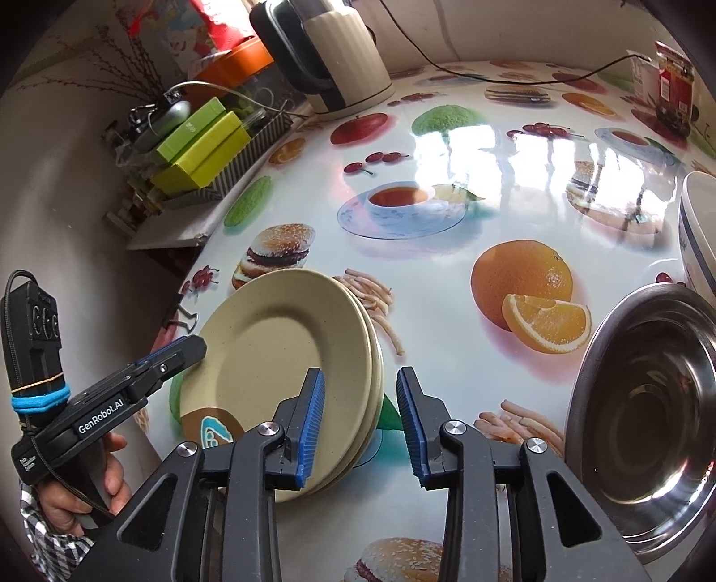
### Tell me if the spot at (275, 189) is beyond 740 millimeters from the camera. Answer yes or no.
no

### I want to know how far the spot at (291, 438) is from the camera. Report lengths in millimeters.
approx. 73 millimeters

### Is the spot at (392, 421) nearer to the camera than the spot at (301, 265), or the other way round?
the spot at (392, 421)

